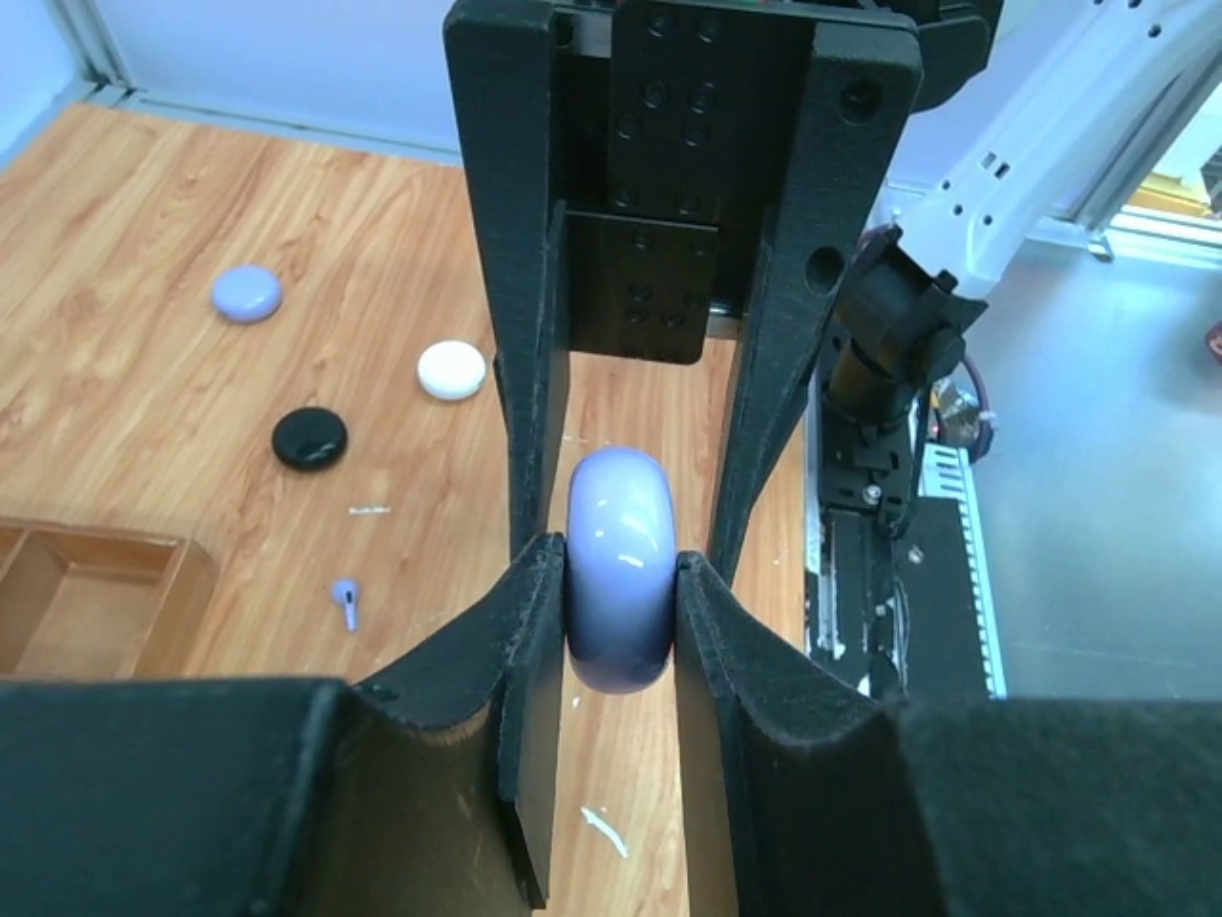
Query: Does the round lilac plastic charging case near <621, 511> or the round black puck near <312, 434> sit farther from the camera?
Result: The round black puck
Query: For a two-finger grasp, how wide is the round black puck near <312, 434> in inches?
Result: 1.9 inches
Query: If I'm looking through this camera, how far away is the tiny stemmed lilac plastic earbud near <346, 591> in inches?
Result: 17.7 inches
